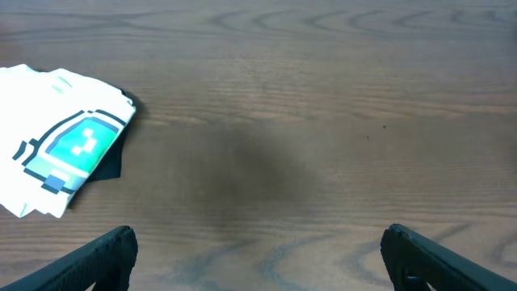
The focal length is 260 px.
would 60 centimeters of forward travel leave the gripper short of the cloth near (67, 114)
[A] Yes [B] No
[B]
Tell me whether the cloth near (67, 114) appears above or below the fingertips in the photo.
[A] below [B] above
[B]
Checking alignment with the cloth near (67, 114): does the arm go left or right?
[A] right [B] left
[B]
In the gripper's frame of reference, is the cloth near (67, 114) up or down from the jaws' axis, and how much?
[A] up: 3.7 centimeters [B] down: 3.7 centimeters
[B]
